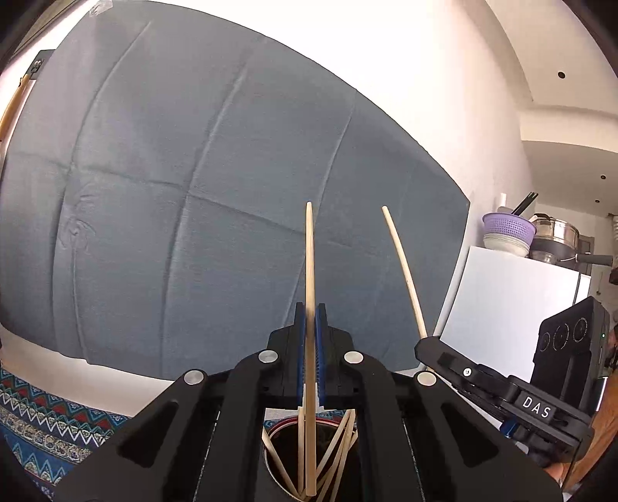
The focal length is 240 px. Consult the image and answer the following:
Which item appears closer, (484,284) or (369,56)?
(369,56)

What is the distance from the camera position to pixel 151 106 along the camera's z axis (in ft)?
0.75

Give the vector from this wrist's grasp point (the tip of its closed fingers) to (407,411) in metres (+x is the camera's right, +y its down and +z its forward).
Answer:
(0.034, 0.019, -0.069)

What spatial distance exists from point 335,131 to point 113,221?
378 mm

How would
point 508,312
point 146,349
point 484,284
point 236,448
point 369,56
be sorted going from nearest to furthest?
point 236,448, point 146,349, point 369,56, point 508,312, point 484,284

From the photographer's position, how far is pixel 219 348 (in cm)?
34.9

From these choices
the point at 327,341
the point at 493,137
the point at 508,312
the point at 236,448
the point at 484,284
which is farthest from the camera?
the point at 493,137

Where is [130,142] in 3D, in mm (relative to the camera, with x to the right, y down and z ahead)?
(-236, -146, 226)

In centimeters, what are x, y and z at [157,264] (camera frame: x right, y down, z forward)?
(-20.5, 1.7, 27.9)

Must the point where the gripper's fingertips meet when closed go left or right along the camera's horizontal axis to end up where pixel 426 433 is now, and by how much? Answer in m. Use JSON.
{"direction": "right", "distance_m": 0.034}

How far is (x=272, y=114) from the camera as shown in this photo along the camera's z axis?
12.53 inches

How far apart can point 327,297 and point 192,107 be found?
1.271 ft

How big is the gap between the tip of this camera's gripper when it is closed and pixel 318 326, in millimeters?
30

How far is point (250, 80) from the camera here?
0.29 metres

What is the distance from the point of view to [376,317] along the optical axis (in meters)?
0.52

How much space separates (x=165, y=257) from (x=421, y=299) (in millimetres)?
627

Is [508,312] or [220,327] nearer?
[220,327]

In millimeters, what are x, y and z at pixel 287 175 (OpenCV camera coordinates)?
(-31, -117, 352)

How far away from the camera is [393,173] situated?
0.47 metres

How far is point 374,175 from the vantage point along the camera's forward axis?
43.9 cm

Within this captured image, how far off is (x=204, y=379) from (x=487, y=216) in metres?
0.94

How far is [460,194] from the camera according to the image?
64.0 centimetres

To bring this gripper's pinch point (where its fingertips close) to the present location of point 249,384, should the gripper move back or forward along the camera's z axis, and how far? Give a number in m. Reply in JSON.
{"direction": "back", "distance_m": 0.065}

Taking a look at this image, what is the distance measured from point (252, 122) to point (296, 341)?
322mm

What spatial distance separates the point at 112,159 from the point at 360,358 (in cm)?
35.1

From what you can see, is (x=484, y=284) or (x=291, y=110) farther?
(x=484, y=284)

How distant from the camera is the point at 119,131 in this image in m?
0.21
